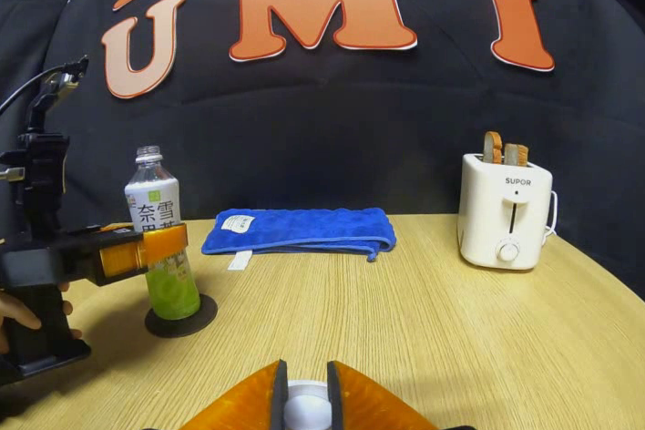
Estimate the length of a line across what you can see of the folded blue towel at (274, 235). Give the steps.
Physical size: about 34.9 cm
Opposite edges: (209, 235), (394, 235)
Apparent size = 394 - 209 = 185 px
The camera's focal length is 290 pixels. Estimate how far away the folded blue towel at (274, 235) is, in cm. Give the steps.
Distance = focal length * physical size / apparent size = 290 * 34.9 / 185 = 54.7 cm
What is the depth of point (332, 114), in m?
0.54
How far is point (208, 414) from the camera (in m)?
0.09
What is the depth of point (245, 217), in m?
0.61
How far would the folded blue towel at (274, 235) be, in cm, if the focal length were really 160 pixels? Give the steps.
Distance = focal length * physical size / apparent size = 160 * 34.9 / 185 = 30.2 cm
